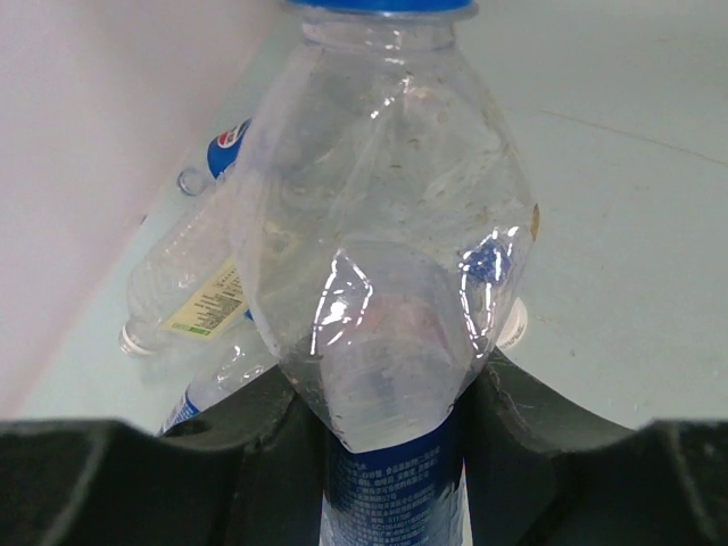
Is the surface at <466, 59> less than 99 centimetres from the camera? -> yep
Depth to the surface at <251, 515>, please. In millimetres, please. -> 62 millimetres
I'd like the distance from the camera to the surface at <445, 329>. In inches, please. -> 3.6 inches
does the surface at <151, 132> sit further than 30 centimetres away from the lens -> yep
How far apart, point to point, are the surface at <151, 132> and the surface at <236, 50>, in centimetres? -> 14.9 centimetres
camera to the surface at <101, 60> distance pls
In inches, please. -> 22.5 inches
